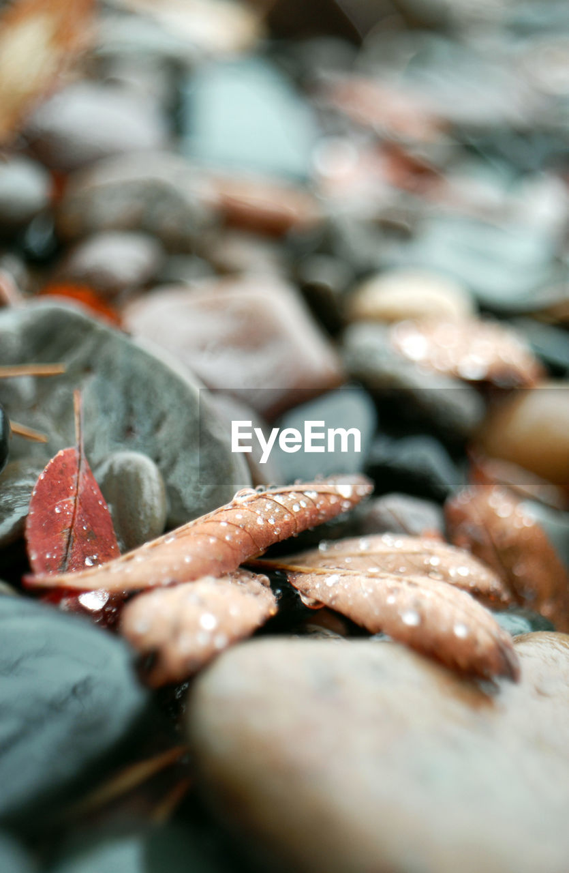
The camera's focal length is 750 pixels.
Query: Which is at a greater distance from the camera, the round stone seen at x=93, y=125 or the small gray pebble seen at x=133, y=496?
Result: round stone
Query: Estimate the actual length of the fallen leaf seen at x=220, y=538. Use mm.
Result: 47
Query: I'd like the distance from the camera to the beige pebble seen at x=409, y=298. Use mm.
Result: 219
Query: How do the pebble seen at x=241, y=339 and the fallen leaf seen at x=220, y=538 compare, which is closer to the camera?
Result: fallen leaf
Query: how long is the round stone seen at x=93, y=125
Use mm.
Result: 48
